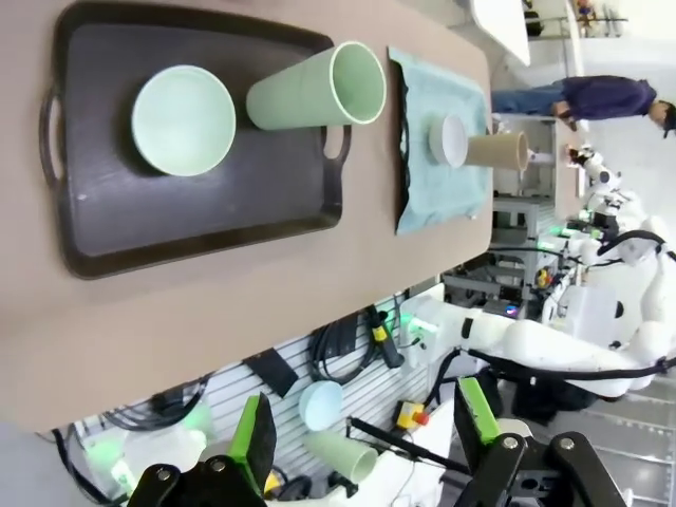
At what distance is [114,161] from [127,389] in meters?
0.272

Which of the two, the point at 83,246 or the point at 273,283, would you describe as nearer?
the point at 83,246

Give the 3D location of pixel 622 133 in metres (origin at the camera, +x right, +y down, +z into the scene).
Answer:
(2.889, -1.269, 2.887)

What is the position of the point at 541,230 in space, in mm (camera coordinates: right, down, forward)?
(1442, -210, 2378)

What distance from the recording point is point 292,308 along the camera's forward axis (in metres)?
0.649

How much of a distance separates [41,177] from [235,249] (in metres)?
0.284

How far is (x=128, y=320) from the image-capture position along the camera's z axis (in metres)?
0.406

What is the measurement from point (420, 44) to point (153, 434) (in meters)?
0.970

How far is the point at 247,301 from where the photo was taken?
56.5 centimetres

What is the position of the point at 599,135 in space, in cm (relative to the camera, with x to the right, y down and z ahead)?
(269.7, -126.7, 306.9)

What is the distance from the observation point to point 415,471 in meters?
1.139

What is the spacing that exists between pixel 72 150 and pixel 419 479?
1.374 metres

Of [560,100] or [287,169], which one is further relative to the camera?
[560,100]

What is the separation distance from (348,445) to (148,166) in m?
0.664

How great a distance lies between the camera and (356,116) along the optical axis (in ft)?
1.369

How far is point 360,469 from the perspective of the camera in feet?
2.465

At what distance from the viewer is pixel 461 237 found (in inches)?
40.28

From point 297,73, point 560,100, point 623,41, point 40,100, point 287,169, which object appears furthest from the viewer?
point 623,41

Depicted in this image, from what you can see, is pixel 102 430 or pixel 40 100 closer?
pixel 40 100

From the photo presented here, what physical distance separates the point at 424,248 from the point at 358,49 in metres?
0.630

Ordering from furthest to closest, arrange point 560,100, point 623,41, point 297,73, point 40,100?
point 623,41
point 560,100
point 297,73
point 40,100

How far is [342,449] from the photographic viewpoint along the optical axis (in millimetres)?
753

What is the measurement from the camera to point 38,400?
0.313 m
